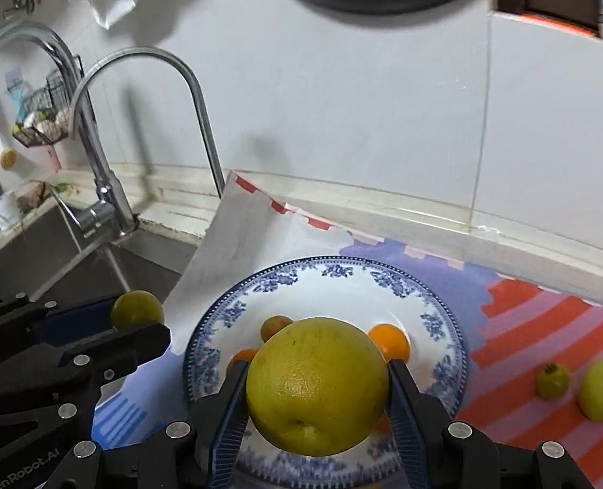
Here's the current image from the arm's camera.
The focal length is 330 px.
the point at (43, 188) camera distance (centimetres):
73.8
depth to the point at (135, 347) (centimetres):
12.8
the point at (374, 404)/the point at (164, 391) closer to camera:
point at (374, 404)
farther one between the point at (79, 240) and the point at (529, 313):
point at (79, 240)
the point at (144, 309) camera depth (centimetres):
14.8
